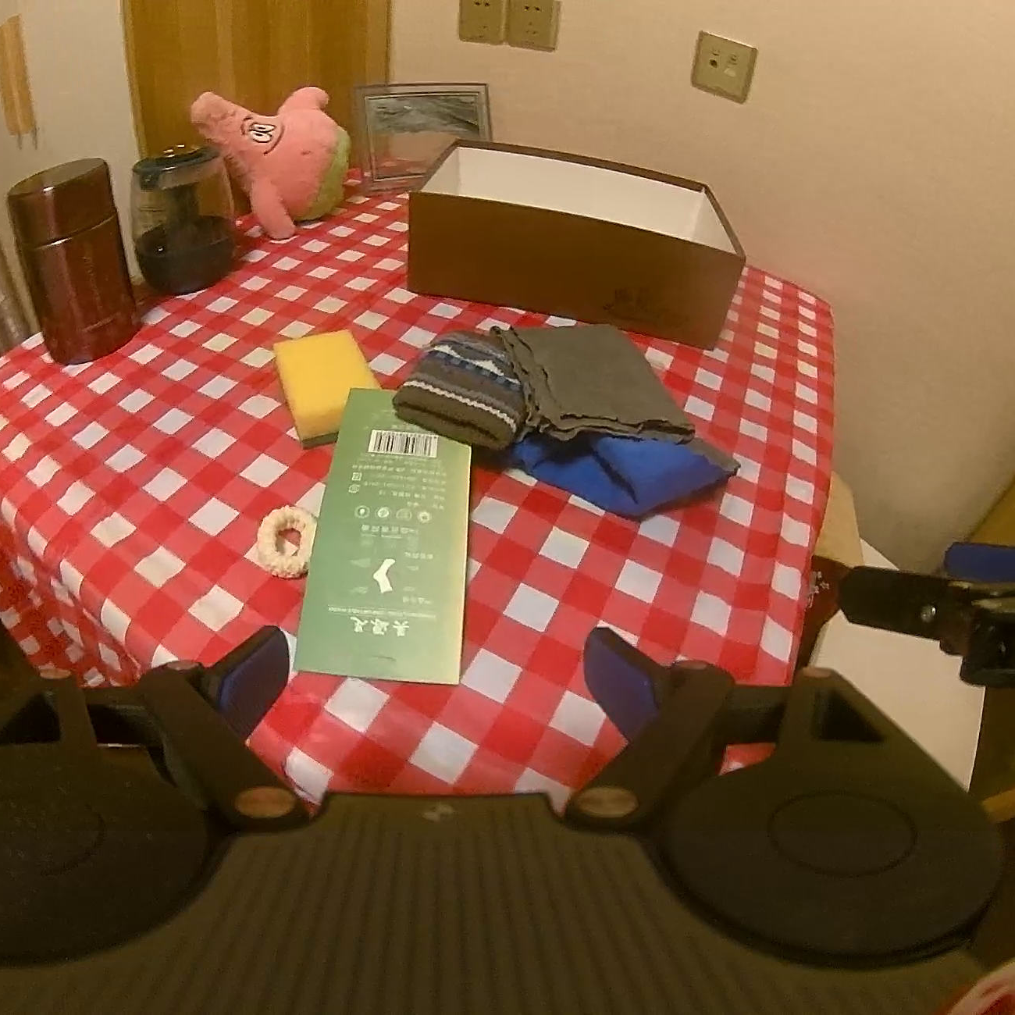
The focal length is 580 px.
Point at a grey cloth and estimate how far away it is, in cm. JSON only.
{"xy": [585, 375], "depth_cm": 44.5}
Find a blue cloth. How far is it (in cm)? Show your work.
Pixel: (632, 477)
Edge pixels: (619, 514), (625, 437)
Apparent span = √((625 − 619)² + (514 − 437)²) = 77 px
Physical span ≈ 5.5 cm
Distance = focal length × physical span / apparent span = 580 × 5.5 / 77 = 41.4 cm
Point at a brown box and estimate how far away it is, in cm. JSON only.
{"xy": [593, 241], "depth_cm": 50.4}
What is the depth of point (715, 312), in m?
0.52
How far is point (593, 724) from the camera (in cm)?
29.7
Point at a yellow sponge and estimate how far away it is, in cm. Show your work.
Pixel: (320, 368)
Edge pixels: (285, 398), (369, 370)
Apparent span = √((369 − 285)² + (398 − 370)²) = 89 px
Physical span ≈ 7.0 cm
Distance = focal length × physical span / apparent span = 580 × 7.0 / 89 = 45.6 cm
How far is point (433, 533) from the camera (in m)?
0.36
